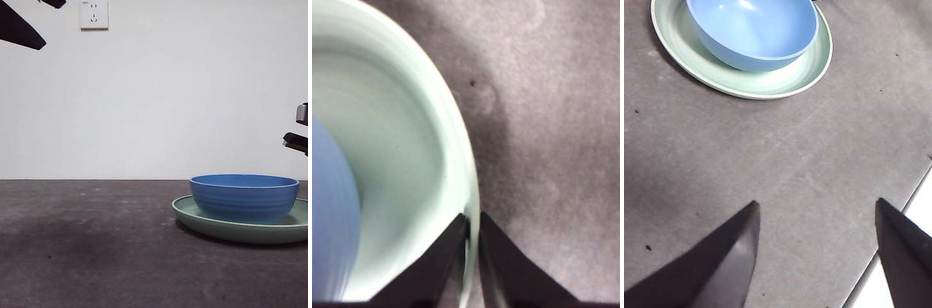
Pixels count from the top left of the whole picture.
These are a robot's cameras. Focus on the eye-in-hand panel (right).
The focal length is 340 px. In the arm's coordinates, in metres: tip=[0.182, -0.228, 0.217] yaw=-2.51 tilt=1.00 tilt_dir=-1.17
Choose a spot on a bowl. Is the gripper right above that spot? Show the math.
Bowl: pixel (750, 11)
Spot straight below the gripper: (739, 294)
Offset right in the picture ≈ -0.030 m (measured in the arm's xy plane; from this camera angle, the point appears right of the landing spot)
Offset up in the picture ≈ 0.311 m
Picture right, in the arm's axes = (cos(yaw), sin(yaw)) = (cos(-2.51), sin(-2.51)) = (-0.807, -0.590)
Picture up, in the arm's axes = (-sin(yaw), cos(yaw)) = (0.590, -0.807)
Move = offset right × picture right + offset up × picture up = -0.030 × (-0.807, -0.590) + 0.311 × (0.590, -0.807) = (0.208, -0.233) m
New position = tip + move = (0.182, -0.228) + (0.208, -0.233) = (0.390, -0.461) m
Length of the move = √(0.208² + (-0.233)²) = 0.312 m
Lined up (within 0.02 m)? 0.312 ≥ 0.02, so no
